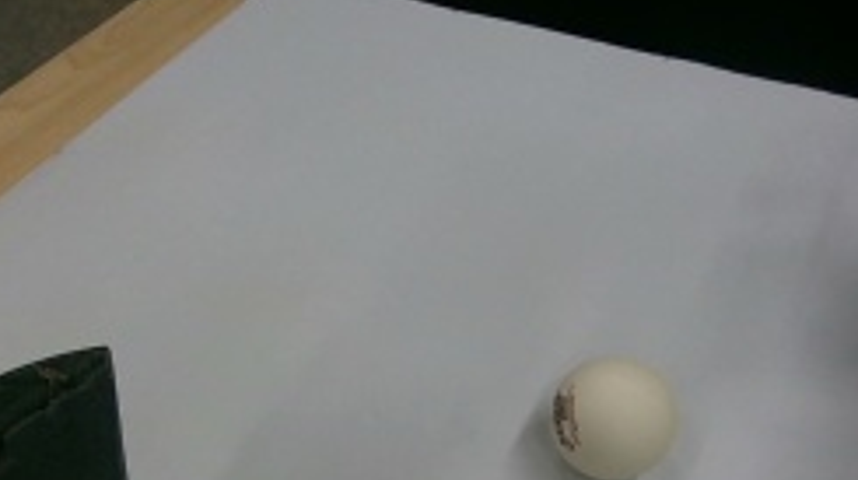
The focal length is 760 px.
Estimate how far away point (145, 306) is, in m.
0.311
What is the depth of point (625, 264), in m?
0.317
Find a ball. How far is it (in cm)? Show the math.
Location: (614, 418)
Edges: (551, 420), (677, 420)
Size in pixels = 677 - 551 = 126 px
Physical size: about 3.9 cm
Distance from the camera = focal length * physical size / size in pixels = 760 * 3.9 / 126 = 23.5 cm
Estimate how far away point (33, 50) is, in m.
1.645
